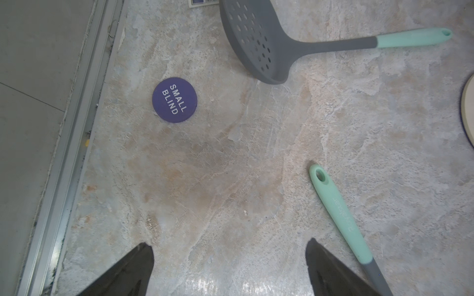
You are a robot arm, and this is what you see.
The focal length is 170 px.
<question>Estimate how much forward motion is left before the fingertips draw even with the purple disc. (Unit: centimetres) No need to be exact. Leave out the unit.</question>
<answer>12</answer>
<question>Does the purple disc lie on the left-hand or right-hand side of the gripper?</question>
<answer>left</answer>
